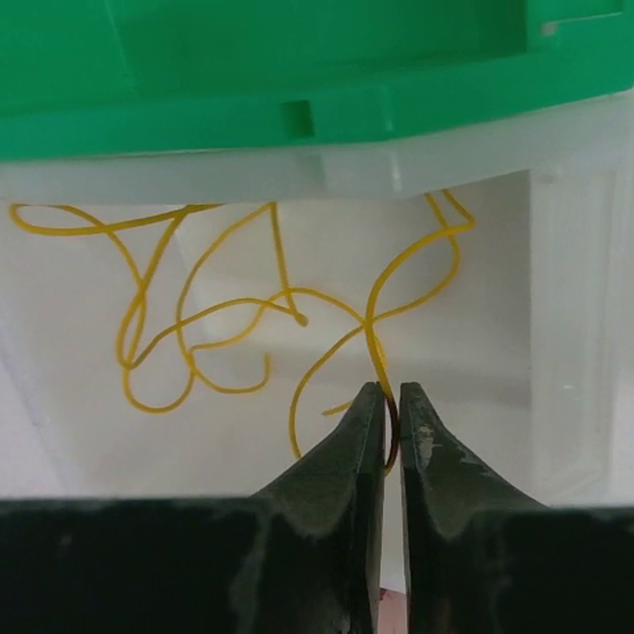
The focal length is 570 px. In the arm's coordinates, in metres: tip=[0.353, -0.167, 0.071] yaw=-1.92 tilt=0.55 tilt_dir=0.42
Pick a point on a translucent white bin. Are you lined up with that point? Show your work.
Translucent white bin: at (501, 346)
Where the gripper would land: (461, 296)
Gap right in the picture ~ 0.016 m
Gap up in the picture ~ -0.017 m
Picture right, in the arm's axes = (cos(yaw), sin(yaw)) = (cos(-1.92), sin(-1.92)) = (-0.342, -0.940)
Picture up, in the arm's axes = (-sin(yaw), cos(yaw)) = (0.940, -0.342)
Move = gap right * picture right + gap up * picture up = 0.016 * (-0.342, -0.940) + (-0.017) * (0.940, -0.342) = (-0.021, -0.009) m
Target = tip + move = (0.353, -0.167) + (-0.021, -0.009) = (0.332, -0.176) m
Length of the move = sqrt((-0.021)**2 + (-0.009)**2) = 0.023 m
Lined up (within 0.02 m)? 0.023 >= 0.02, so no
